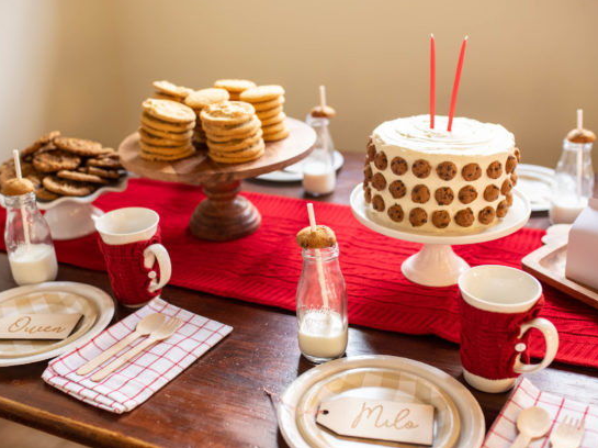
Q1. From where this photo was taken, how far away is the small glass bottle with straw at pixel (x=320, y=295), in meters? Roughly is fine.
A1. 1.2m

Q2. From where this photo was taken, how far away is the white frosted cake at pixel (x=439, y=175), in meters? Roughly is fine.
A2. 1.3m

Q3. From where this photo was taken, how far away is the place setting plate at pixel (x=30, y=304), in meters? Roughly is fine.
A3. 1.3m

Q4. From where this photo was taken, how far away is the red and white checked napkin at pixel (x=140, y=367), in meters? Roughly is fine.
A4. 1.2m

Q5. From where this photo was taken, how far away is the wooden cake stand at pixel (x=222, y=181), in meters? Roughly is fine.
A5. 1.4m

